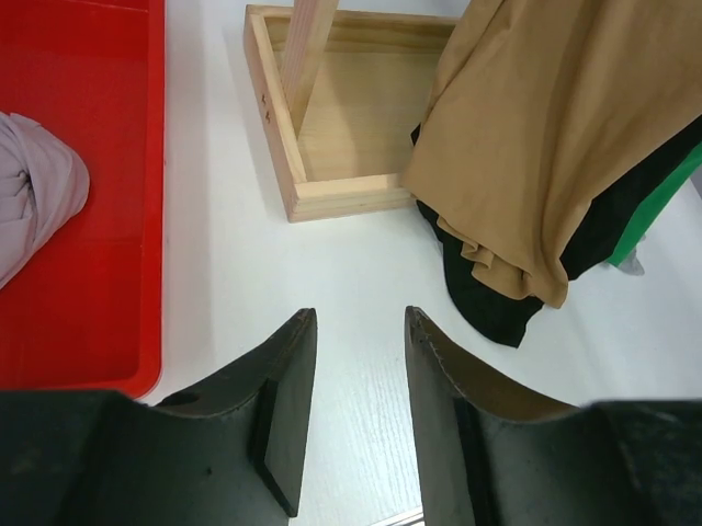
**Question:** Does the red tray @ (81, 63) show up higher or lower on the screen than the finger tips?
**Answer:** In the image, the red tray @ (81, 63) appears higher than the finger tips.

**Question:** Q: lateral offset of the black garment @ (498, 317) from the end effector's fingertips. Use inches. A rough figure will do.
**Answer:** Just about 6 inches to the right.

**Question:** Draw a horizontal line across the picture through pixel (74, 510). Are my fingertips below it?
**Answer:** No.

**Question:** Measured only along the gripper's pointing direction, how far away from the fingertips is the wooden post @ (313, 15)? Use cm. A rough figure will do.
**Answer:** About 27 centimeters along the axis.

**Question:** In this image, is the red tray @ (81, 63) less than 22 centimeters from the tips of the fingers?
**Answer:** no

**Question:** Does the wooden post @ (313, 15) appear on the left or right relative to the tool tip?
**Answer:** Should be left.

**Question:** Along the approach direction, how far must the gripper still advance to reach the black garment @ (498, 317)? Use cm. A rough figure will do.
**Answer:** 17 centimeters more.

